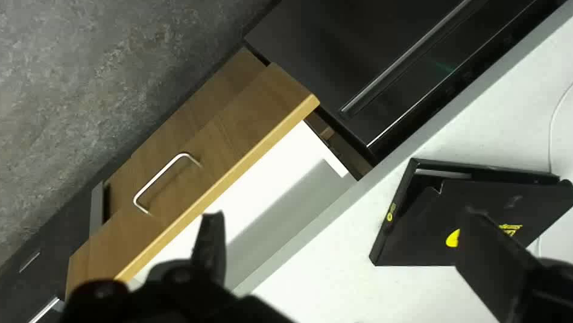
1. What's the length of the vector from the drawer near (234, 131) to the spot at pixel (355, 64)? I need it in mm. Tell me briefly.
Approximately 279 millimeters.
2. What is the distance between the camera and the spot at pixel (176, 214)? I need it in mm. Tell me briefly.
Roughly 558 millimeters from the viewpoint.
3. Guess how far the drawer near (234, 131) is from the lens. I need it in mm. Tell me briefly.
Around 597 millimeters.
